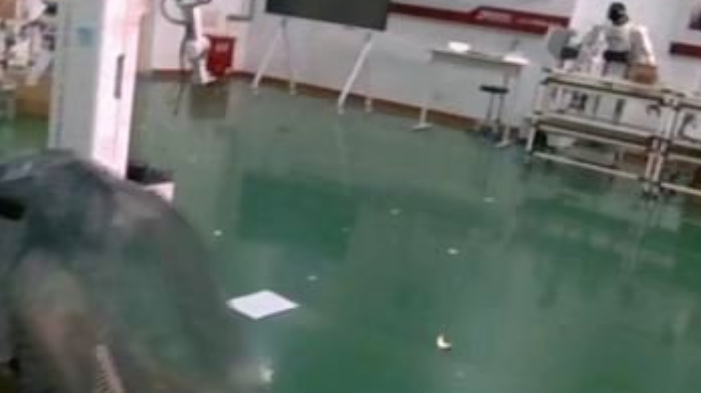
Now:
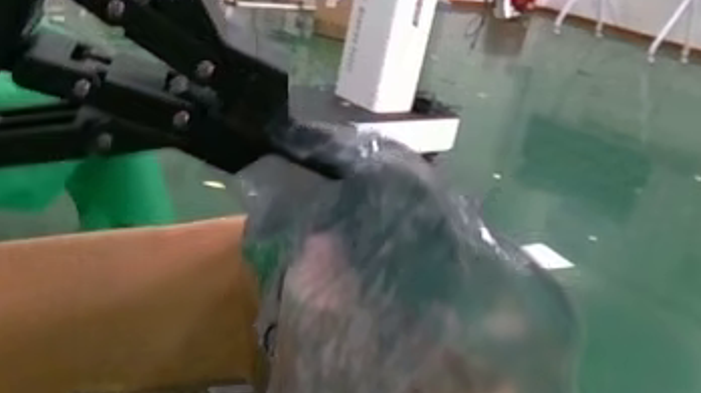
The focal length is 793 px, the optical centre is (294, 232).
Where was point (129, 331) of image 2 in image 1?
out of view
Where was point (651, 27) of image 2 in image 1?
[336, 82]
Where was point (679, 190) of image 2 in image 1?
[380, 224]
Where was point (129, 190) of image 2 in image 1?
out of view
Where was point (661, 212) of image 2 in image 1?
[368, 246]
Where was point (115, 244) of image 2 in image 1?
out of view
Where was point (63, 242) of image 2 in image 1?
out of view
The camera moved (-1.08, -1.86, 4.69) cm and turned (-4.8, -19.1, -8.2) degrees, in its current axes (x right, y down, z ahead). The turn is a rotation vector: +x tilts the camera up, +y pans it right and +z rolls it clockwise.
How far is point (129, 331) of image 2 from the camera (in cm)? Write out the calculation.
Same point in image 1: out of view, so can't triangulate
Depth by eye ~ 55.9 cm
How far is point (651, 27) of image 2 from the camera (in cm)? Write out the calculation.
Same point in image 1: (336, 82)
Lens distortion: small
Corrected for the turn = (336, 82) rotated by (4.8, 19.1, 8.2) degrees = (649, 25)
Parallax in x = 649 - 651 = -2 px, too small to triangulate
Depth by eye ~ 661.7 cm
